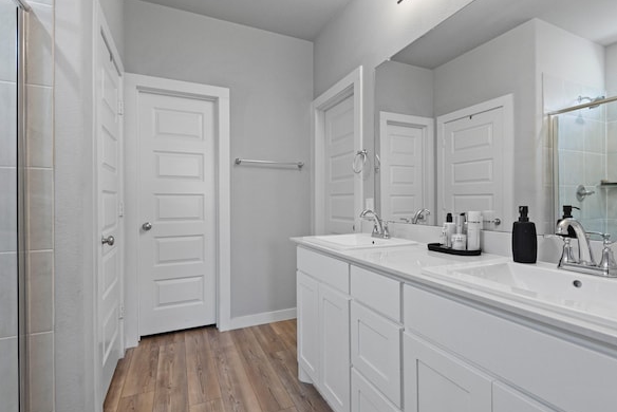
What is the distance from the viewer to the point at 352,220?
8.49ft

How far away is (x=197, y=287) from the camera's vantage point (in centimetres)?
278

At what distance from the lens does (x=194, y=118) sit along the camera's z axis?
276 cm

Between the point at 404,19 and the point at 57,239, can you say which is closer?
the point at 57,239

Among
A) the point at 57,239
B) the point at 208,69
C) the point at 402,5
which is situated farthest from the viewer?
the point at 208,69

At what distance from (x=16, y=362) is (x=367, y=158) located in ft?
6.55

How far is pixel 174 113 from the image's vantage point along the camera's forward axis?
2696 millimetres

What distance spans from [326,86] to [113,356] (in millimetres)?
2508

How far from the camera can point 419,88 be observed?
1739 millimetres

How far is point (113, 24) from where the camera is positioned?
6.82ft

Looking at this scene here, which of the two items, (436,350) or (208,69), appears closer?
(436,350)

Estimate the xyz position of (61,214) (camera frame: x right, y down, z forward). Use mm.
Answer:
(-971, 35, 1329)

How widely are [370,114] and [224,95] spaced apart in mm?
1285

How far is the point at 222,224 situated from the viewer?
273 cm

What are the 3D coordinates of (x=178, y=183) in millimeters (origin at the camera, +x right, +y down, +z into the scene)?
(-1054, -185, 2696)

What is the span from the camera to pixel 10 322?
1194 millimetres

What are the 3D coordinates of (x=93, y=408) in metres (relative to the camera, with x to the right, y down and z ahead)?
(-0.96, 0.90, 1.50)

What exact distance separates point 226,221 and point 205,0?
67.2 inches

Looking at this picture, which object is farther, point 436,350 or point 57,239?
point 57,239

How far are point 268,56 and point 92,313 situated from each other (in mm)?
2409

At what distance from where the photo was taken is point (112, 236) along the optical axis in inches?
81.0

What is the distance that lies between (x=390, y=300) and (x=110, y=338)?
1.74m

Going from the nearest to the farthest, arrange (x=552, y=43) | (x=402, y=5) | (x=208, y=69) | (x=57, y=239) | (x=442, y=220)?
(x=552, y=43), (x=57, y=239), (x=442, y=220), (x=402, y=5), (x=208, y=69)
